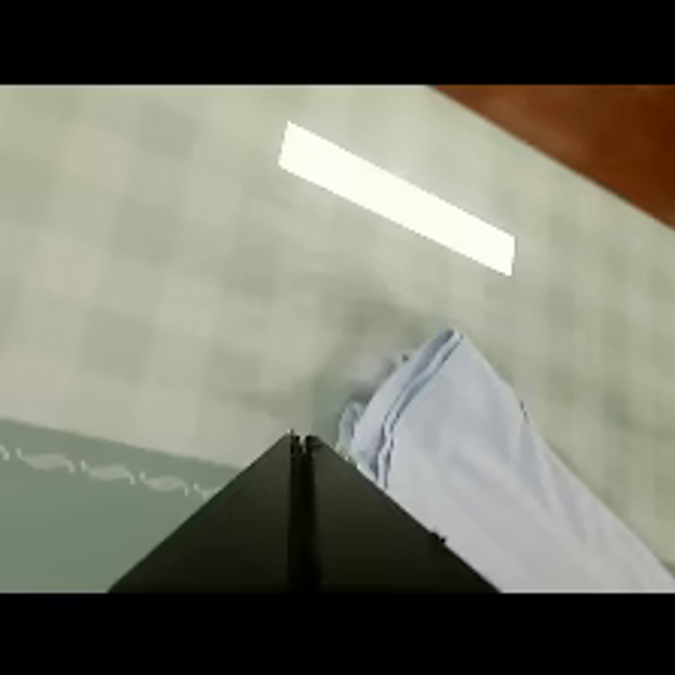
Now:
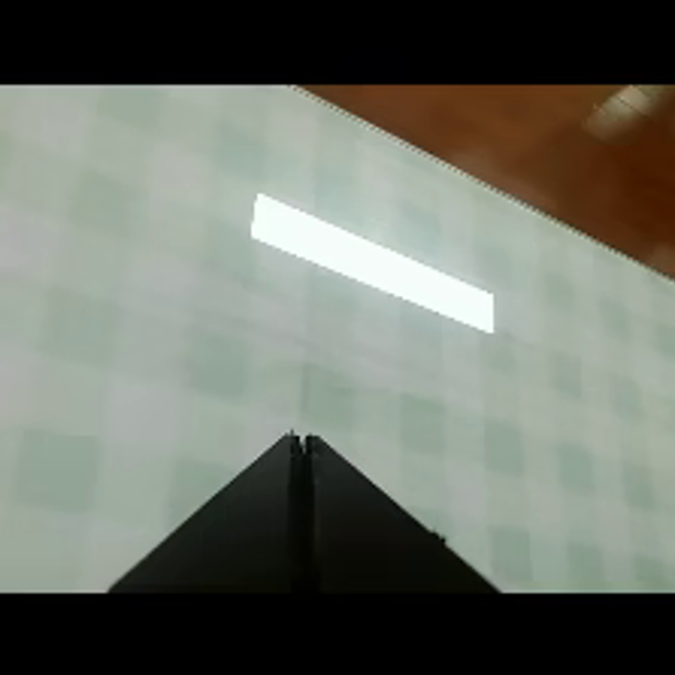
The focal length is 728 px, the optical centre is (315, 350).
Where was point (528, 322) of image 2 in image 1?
[538, 263]
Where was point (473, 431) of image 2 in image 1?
[477, 356]
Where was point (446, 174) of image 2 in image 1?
[475, 119]
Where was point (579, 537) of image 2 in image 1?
[564, 457]
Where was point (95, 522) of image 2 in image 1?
[149, 400]
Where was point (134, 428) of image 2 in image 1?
[184, 326]
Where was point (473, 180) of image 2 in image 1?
[500, 126]
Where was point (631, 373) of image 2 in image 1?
[631, 317]
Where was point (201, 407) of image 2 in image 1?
[240, 313]
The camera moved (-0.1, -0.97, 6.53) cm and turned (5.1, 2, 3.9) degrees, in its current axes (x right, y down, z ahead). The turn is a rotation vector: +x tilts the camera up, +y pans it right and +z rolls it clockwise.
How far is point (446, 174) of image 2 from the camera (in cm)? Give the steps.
Match in image 1: (475, 119)
Lens distortion: small
With the camera's turn undone = (475, 119) rotated by (-5.1, -2, -3.9) degrees = (432, 181)
Parallax in x = 432 - 446 = -14 px
Pixels from centre = 432 - 315 = 117 px
Depth = (focal length · move right - pixels from centre · move ahead) / parallax = (728 · (-0.1) - 117 · 6.53) / (-14) = (-72.8 - 764.01) / (-14) = -836.81 / (-14) = 59.8 cm
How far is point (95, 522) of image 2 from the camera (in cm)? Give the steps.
Match in image 1: (149, 400)
Lens distortion: small
With the camera's turn undone = (149, 400) rotated by (-5.1, -2, -3.9) degrees = (126, 479)
Parallax in y = 479 - 522 = -43 px
Pixels from centre = 479 - 350 = 129 px
Depth = (focal length · move down - pixels from centre · move ahead) / parallax = (728 · (-0.97) - 129 · 6.53) / (-43) = (-706.16 - 842.37) / (-43) = -1548.53 / (-43) = 36.0 cm
